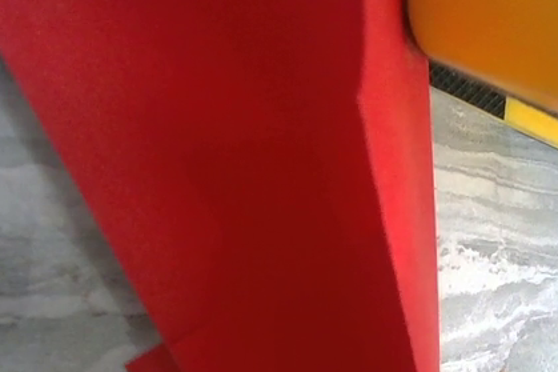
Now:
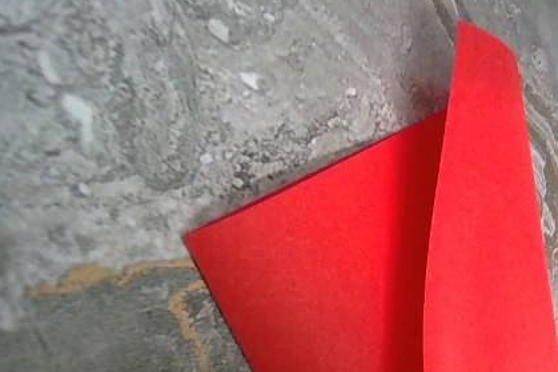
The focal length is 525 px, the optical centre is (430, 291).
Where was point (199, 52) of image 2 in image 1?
out of view
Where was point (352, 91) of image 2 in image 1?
out of view
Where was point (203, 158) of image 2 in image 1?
out of view
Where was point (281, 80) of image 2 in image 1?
out of view
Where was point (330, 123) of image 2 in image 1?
out of view
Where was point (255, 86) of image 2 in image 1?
out of view
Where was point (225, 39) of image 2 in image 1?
out of view
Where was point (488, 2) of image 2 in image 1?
out of view
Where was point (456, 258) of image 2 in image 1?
out of view
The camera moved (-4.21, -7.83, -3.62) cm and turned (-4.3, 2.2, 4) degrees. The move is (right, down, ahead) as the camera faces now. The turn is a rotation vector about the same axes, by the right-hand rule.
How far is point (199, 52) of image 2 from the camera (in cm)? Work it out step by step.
In image 1: out of view, so can't triangulate
Depth by eye: about 6.6 cm
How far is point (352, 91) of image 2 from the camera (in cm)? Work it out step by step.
In image 1: out of view, so can't triangulate
Depth by eye: about 8.4 cm
